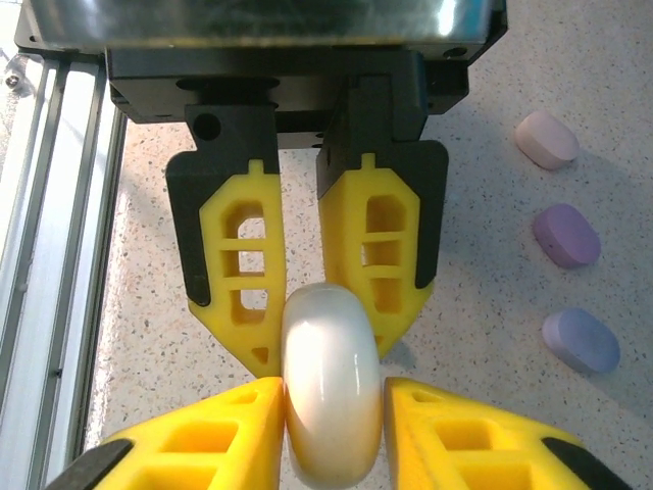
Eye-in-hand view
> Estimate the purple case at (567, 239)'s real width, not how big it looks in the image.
Roughly 4.5 centimetres.
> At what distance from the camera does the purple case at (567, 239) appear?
Around 34.4 centimetres.
